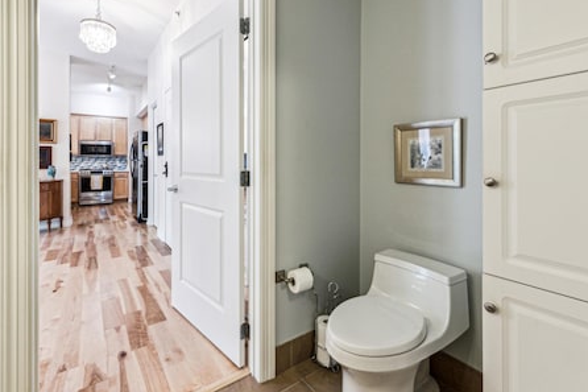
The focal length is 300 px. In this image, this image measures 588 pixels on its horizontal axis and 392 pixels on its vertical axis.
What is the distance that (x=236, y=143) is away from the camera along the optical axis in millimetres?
1515

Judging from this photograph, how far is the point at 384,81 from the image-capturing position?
5.93ft

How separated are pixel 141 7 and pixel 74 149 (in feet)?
17.4

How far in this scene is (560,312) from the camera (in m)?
1.01

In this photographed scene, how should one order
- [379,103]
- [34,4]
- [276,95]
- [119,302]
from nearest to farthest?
[34,4], [276,95], [379,103], [119,302]

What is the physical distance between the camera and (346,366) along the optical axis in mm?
1203

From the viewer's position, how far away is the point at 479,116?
1441mm

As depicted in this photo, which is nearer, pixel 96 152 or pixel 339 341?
pixel 339 341

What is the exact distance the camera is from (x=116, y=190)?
7311 mm

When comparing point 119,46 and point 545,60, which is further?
point 119,46

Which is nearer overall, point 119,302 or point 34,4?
point 34,4

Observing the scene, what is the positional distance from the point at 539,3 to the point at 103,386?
7.82 feet

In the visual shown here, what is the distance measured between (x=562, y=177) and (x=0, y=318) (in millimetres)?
1762

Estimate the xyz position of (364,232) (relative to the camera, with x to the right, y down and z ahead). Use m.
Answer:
(0.43, 0.22, 2.00)

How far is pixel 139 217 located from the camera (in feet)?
17.0

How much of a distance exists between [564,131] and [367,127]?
1.06 metres

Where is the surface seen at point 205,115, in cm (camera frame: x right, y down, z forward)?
(-56, -50, 172)

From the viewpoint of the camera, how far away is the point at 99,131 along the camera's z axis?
6.82m

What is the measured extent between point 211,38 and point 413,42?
1.15 m

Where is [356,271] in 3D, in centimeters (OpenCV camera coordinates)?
(38, 47, 203)

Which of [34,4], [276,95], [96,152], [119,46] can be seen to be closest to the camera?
[34,4]

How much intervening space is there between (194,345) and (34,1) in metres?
1.87

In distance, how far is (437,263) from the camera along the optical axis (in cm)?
158
